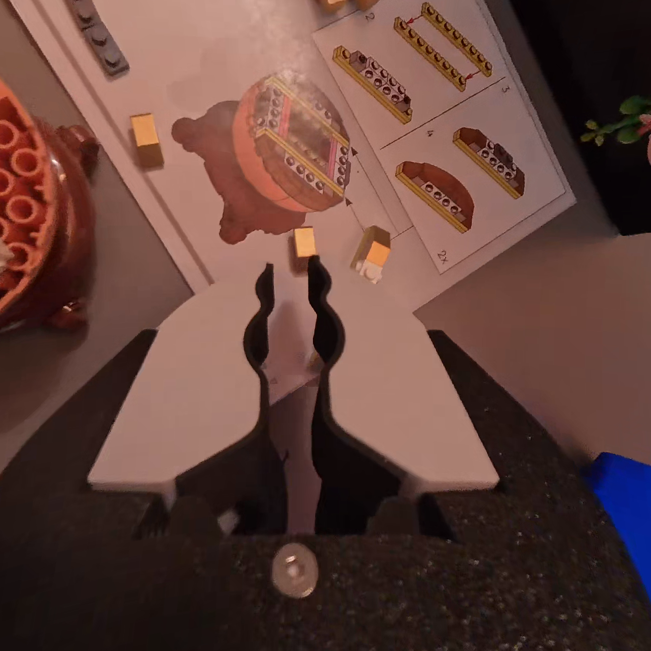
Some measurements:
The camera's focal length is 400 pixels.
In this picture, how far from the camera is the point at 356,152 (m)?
0.166 meters.
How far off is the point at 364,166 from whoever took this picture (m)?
0.167 meters.
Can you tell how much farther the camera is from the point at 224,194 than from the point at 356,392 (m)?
0.073 meters.
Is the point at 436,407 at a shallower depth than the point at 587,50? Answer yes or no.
Yes.
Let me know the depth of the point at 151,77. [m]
0.141 meters.
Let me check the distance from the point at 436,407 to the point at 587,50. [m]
0.179 meters.
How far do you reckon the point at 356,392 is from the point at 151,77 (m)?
0.143 meters.
